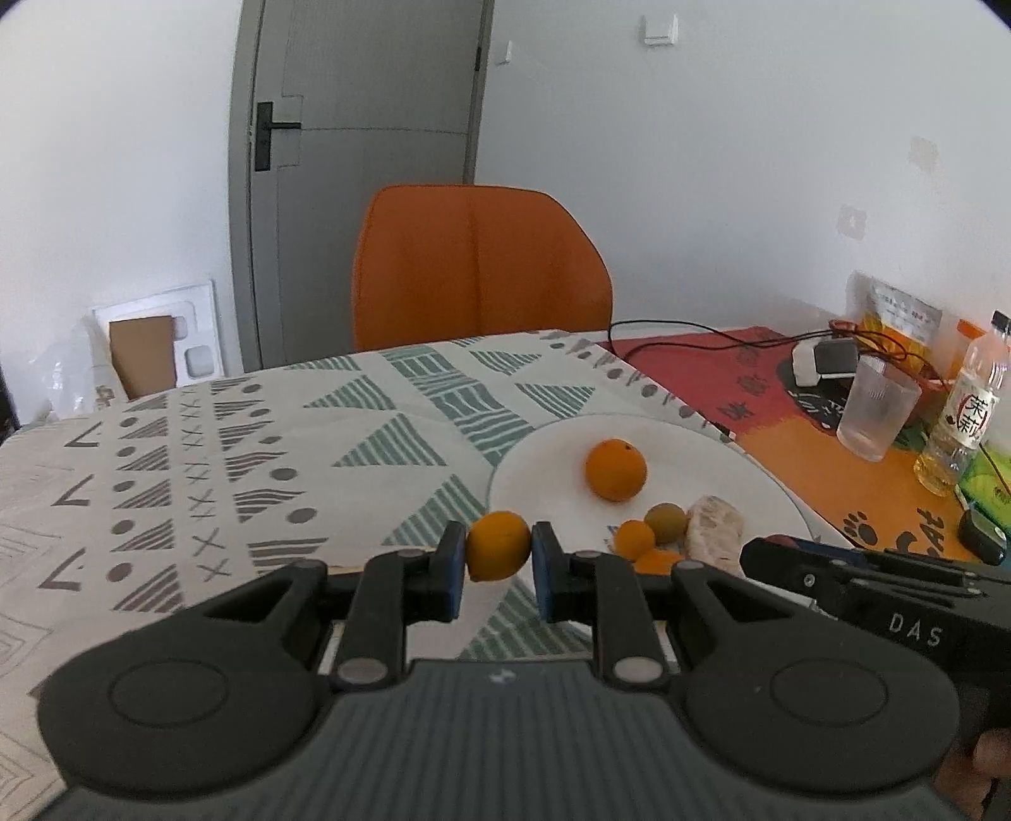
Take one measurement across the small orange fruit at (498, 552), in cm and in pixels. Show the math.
Physical span ≈ 2.1 cm
Opposite edges: (498, 511), (498, 580)
Span in the image = 580 - 511 = 69 px
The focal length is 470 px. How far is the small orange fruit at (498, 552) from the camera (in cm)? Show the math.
Distance from the camera = focal length × physical span / span in the image = 470 × 2.1 / 69 = 14.3 cm
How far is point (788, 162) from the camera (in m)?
0.658
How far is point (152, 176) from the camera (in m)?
1.007
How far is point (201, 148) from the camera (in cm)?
105.3
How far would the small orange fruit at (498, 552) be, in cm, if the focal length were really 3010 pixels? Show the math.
Distance from the camera = focal length × physical span / span in the image = 3010 × 2.1 / 69 = 91.6 cm
